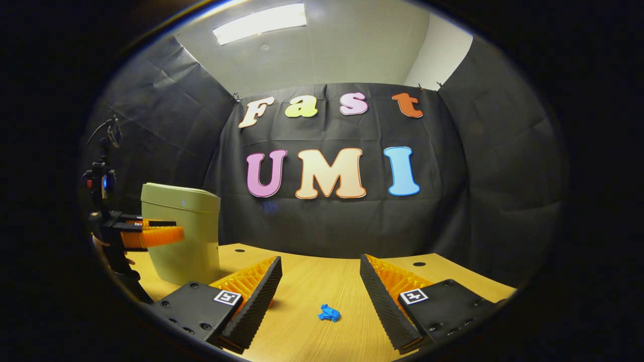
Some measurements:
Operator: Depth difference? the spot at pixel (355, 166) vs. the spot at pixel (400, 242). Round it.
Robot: 14 centimetres
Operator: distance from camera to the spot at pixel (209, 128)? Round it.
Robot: 88 centimetres
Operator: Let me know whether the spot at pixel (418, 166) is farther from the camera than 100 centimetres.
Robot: no
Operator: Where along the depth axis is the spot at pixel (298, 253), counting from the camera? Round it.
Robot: 76 centimetres
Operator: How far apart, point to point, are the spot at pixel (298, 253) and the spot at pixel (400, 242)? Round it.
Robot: 52 centimetres
